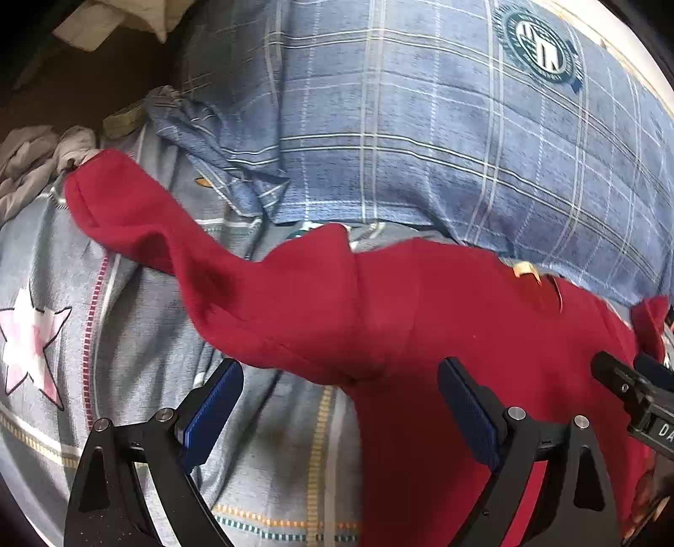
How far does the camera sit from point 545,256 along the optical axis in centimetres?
29.0

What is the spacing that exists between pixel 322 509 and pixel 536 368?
0.194 meters

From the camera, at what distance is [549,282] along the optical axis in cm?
26.2

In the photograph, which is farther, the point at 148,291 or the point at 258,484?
the point at 148,291

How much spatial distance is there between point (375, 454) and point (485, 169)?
30.3 cm

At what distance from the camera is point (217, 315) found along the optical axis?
139mm

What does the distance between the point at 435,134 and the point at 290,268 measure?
0.220 m

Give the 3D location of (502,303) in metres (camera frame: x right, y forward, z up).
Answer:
(0.158, 0.218, -0.017)

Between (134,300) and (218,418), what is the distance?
0.143m

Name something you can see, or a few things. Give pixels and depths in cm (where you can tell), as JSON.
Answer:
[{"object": "sheet", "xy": [139, 337], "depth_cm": 15.2}, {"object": "sweater", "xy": [400, 320], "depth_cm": 19.6}, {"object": "pink star", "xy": [30, 341]}]

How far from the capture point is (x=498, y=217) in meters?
0.273

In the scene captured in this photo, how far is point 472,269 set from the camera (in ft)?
0.820

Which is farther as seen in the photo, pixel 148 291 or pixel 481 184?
pixel 481 184

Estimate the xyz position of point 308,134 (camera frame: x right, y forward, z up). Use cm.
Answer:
(-3.7, 26.9, 17.9)

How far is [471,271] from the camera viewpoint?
0.247 meters

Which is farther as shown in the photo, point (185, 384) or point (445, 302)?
point (445, 302)

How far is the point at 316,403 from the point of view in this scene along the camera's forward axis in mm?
157

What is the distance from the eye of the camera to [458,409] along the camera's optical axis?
0.275ft
